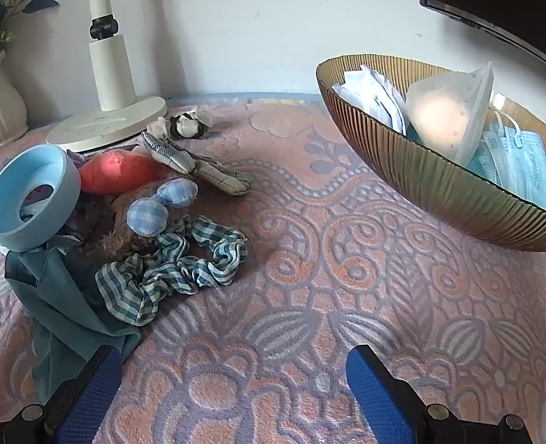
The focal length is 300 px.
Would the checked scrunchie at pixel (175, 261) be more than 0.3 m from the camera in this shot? no
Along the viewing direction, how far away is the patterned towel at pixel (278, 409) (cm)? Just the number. 10.8
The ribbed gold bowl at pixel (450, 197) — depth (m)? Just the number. 0.135
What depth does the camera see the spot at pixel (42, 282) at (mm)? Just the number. 123
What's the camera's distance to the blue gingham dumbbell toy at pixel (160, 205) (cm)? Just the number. 14.1
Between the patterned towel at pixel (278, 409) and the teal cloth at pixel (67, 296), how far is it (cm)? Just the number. 11.6
